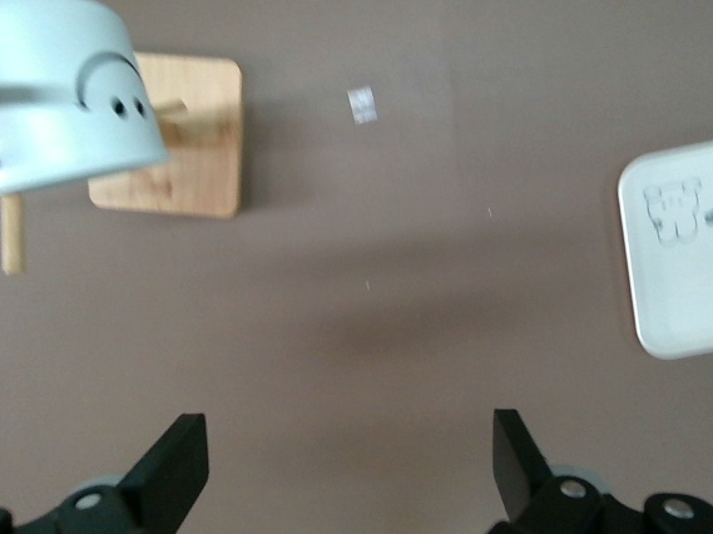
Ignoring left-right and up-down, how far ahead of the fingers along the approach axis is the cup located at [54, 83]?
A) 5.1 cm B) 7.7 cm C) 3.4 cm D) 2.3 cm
B)
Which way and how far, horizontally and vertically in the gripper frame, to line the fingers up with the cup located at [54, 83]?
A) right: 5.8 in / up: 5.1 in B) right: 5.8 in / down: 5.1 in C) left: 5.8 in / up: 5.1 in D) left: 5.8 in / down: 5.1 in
C)
